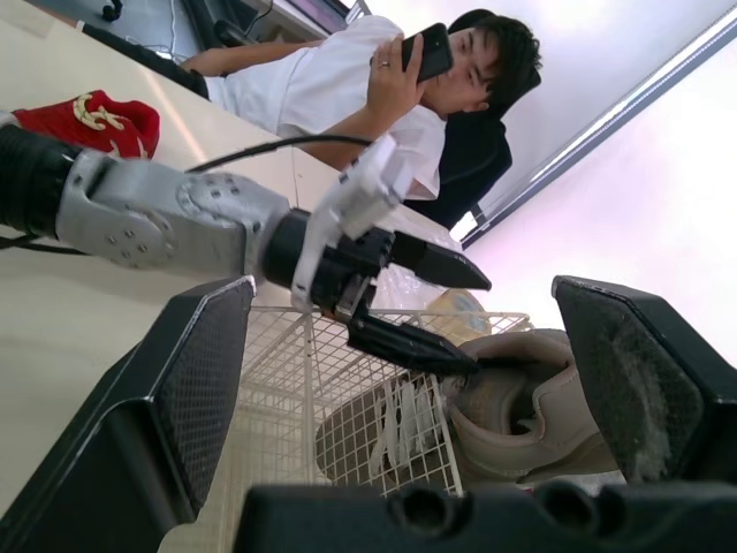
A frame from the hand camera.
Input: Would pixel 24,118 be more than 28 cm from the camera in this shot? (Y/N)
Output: Y.
